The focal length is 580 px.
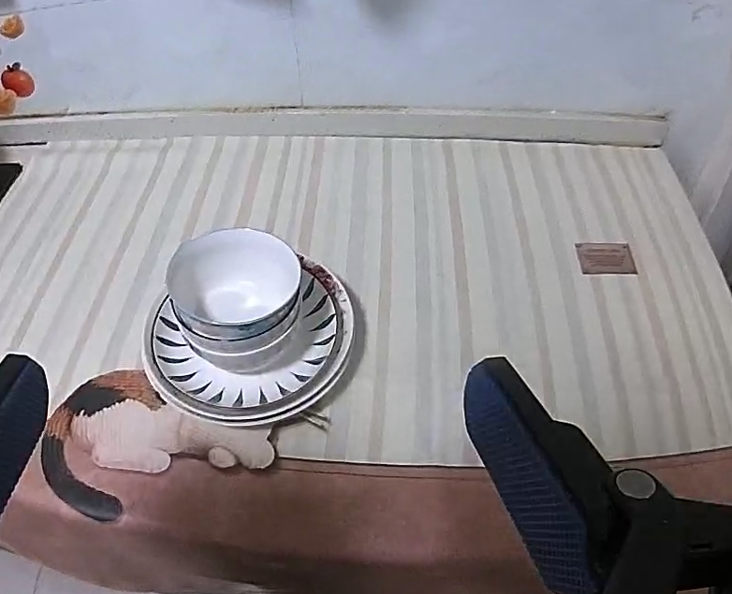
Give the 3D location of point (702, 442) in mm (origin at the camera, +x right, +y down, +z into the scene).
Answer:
(336, 154, 489)

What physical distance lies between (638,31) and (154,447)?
74.1 cm

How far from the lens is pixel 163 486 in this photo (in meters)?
0.464

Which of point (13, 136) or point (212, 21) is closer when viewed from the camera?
point (212, 21)

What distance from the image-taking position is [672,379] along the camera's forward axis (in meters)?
0.535

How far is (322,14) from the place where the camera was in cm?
63.8

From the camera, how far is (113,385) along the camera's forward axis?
0.523 meters

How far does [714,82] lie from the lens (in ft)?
2.182

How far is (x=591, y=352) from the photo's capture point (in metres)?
0.560

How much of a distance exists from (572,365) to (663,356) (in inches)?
4.27

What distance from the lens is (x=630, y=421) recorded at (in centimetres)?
51.0

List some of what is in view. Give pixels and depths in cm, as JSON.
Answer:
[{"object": "striped counter mat", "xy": [446, 243], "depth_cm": 65.2}]

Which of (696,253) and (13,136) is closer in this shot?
(696,253)

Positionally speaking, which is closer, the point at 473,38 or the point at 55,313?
the point at 55,313

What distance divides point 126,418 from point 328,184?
1.236 ft

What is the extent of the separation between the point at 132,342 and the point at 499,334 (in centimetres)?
37.4

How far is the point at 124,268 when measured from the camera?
62.2 cm

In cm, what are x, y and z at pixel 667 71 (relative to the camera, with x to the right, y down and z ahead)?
(43.5, -28.5, 68.0)
